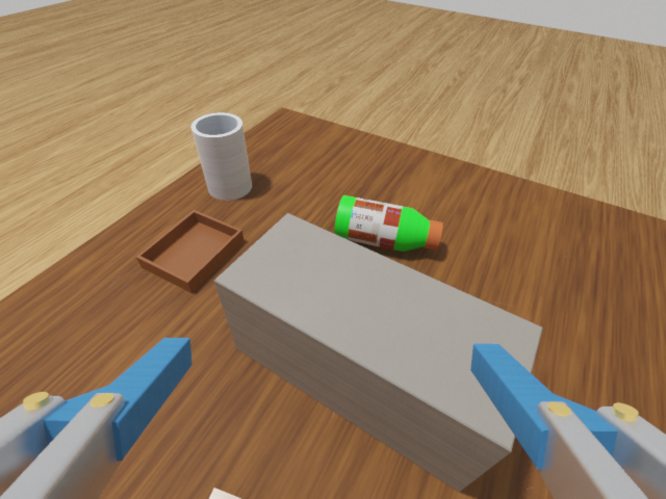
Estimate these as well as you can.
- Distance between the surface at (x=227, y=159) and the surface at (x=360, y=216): 16.7cm
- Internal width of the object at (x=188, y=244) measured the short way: 6.2cm
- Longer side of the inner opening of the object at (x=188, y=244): 7.7cm
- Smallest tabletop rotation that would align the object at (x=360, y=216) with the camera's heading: 77°
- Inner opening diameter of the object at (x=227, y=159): 4.6cm
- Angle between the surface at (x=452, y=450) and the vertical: 0°
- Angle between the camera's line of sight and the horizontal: 46°
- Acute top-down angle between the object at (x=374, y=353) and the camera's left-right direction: 32°
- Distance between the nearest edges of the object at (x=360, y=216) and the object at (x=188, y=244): 10.0cm
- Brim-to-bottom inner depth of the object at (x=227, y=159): 8.2cm
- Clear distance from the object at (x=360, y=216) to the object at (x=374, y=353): 6.8cm
